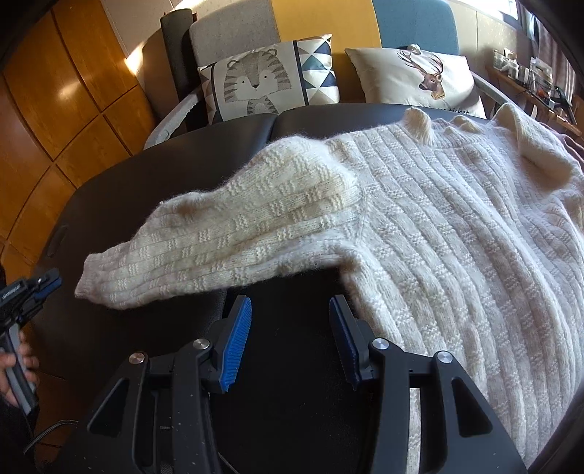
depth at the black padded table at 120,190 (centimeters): 38.4
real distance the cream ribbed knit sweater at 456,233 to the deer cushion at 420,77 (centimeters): 68.5
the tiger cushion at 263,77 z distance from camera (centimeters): 61.3
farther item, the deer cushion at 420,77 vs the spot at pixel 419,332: deer cushion at 420,77
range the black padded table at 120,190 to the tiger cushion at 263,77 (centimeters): 58.4
